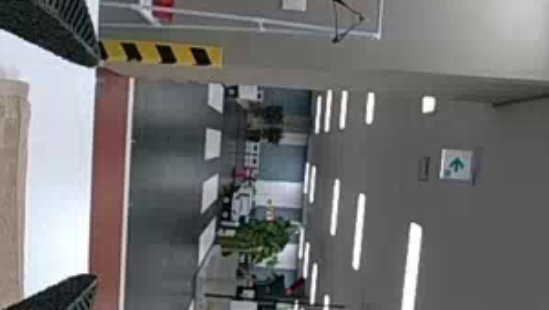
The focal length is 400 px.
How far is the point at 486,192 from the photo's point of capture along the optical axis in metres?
2.93

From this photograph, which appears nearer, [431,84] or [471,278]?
[431,84]

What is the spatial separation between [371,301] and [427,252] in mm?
2031

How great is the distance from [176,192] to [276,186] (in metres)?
7.82

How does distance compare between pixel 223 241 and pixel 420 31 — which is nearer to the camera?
pixel 420 31

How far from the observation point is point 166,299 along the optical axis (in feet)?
15.06

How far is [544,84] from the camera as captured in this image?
2.15 meters

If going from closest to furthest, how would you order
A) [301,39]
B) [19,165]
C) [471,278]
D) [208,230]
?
[19,165]
[301,39]
[471,278]
[208,230]

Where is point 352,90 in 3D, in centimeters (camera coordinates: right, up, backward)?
(53.7, 44.5, -277.2)

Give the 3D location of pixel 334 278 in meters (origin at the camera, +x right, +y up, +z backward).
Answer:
(1.259, -2.601, -8.293)

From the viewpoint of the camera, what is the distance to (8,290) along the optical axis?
416 millimetres

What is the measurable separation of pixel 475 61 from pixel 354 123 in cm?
569.9

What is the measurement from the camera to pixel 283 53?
2098mm

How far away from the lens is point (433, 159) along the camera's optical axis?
393.5 centimetres

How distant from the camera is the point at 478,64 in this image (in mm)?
2098

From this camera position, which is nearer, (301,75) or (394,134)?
(301,75)

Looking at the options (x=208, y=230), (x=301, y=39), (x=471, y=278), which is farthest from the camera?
(x=208, y=230)

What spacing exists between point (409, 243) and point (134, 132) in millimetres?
3089

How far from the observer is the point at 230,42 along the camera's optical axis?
2.09 m

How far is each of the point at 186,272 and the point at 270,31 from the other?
462.9 centimetres

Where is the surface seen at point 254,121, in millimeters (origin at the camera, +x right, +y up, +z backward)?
(-652, 1059, -12579)

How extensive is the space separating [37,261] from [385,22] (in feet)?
6.55

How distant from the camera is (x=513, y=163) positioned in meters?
2.64
